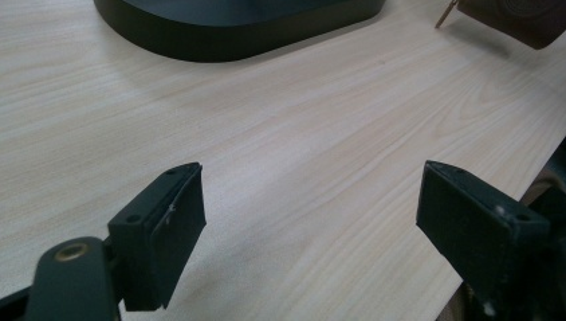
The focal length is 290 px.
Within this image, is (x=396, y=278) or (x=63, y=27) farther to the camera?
(x=63, y=27)

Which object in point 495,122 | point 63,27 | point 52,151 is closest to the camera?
point 52,151

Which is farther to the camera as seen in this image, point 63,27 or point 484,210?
point 63,27

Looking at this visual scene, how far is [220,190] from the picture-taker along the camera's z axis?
0.159 metres

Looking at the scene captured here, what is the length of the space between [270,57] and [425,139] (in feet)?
0.439

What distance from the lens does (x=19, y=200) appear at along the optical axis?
13.2 cm

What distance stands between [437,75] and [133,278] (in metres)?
0.289

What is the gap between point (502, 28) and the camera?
0.290 meters

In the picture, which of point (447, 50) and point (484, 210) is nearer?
point (484, 210)

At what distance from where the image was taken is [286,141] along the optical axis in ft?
0.611

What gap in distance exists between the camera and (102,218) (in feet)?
0.450

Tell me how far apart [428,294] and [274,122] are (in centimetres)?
13.4

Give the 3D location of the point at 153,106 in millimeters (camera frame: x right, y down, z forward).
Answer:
(-78, -32, 175)

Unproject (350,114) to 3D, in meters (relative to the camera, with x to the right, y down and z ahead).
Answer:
(0.050, -0.033, 0.213)

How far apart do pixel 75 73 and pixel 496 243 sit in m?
0.216

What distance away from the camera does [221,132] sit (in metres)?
0.178

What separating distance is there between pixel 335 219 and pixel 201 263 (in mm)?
76

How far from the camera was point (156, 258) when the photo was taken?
0.218 feet

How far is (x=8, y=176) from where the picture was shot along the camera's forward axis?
13.7 cm

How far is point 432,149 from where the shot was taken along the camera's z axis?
216 mm

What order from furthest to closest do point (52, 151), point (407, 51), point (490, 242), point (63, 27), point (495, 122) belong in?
point (407, 51) > point (495, 122) > point (63, 27) > point (52, 151) > point (490, 242)

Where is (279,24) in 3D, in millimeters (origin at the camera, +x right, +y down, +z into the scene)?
(-3, -98, 211)

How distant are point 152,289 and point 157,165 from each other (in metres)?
0.101
